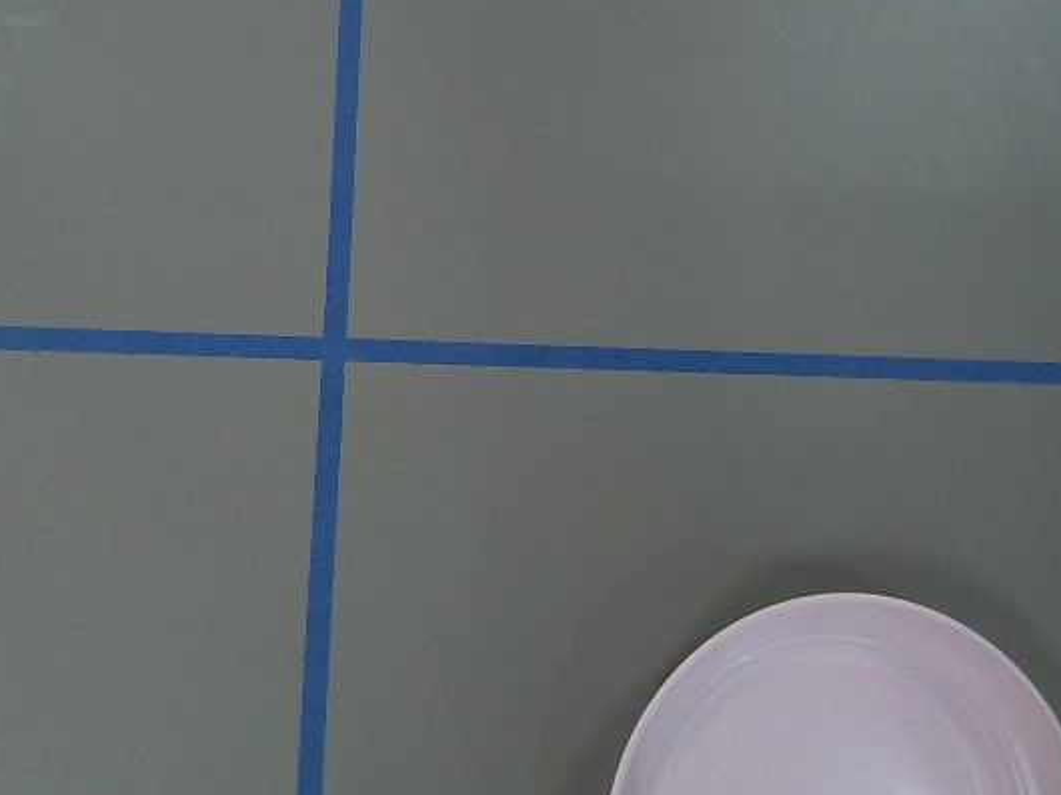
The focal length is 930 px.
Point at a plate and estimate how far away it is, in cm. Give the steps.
Pixel: (833, 701)
Edge pixels: (651, 702), (1045, 702)
Apparent size = 1045 - 651 = 394 px
Actual size ≈ 16.3 cm
Depth = focal length · actual size / apparent size = 930 · 16.3 / 394 = 38.5 cm
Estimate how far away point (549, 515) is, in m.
0.40
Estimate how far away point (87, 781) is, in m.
0.37
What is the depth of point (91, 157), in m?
0.41
